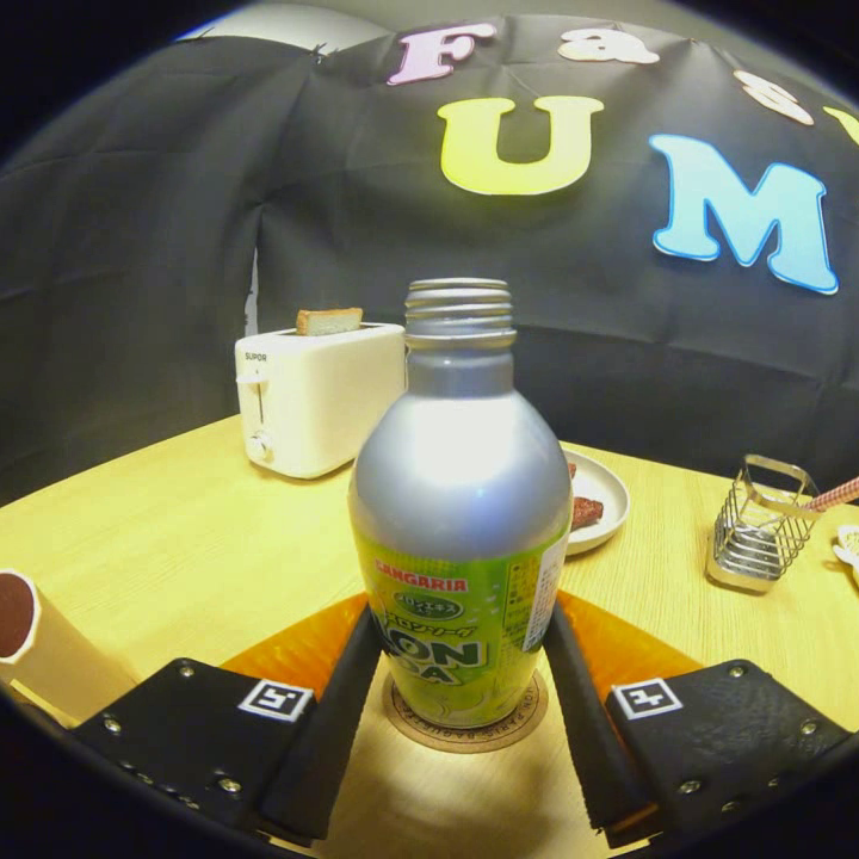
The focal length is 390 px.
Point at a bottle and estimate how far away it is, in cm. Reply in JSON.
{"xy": [461, 473], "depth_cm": 8.4}
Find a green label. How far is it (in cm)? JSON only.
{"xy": [461, 612], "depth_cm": 9.2}
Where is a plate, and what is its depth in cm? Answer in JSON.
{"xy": [599, 484], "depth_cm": 38.4}
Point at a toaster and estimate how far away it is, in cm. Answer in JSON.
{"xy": [317, 383], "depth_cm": 37.7}
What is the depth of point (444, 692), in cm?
11.4
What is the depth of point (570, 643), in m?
0.104
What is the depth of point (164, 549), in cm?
27.6
